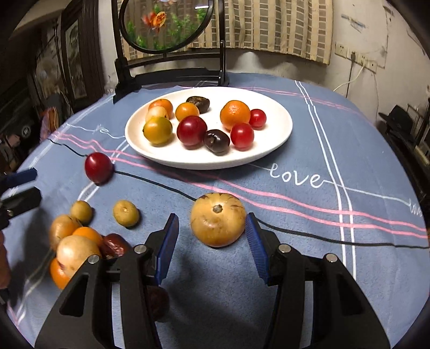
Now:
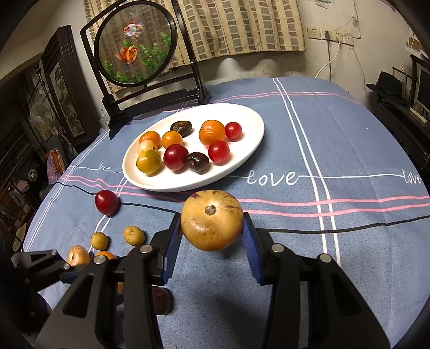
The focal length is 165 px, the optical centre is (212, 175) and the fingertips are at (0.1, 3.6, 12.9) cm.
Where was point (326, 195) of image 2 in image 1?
[348, 205]
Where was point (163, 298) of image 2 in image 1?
[158, 299]
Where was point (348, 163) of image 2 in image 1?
[366, 180]
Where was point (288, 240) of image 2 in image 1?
[312, 245]
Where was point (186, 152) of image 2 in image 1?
[205, 127]
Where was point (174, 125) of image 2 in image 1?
[191, 99]
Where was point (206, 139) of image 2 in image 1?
[229, 119]
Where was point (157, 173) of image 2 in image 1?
[165, 145]
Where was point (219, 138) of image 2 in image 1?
[244, 121]
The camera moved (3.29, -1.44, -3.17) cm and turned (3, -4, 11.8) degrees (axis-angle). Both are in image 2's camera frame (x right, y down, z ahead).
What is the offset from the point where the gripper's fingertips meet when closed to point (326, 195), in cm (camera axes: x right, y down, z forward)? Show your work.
In image 1: (348, 205)
Lens distortion: too large to triangulate
Depth by eye ≈ 15.3 cm
Right of the camera ≈ 12.7 cm
Down from the camera ≈ 2.3 cm
From the fingertips = (right, down, depth) − fingertips = (12.7, 2.3, 15.3) − (0.1, 3.6, 12.9) = (12.6, -1.3, 2.4) cm
If I closed now, would that point be between the fingertips? no
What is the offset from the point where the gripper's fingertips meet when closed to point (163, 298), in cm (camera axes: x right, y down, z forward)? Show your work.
In image 1: (158, 299)
Lens distortion: too large to triangulate
Depth by eye ≈ 11.3 cm
Right of the camera ≈ -4.5 cm
Down from the camera ≈ 11.1 cm
From the fingertips = (right, down, depth) − fingertips = (-4.5, 11.1, 11.3) − (0.1, 3.6, 12.9) = (-4.6, 7.5, -1.6) cm
If I closed now, would that point be between the fingertips? no
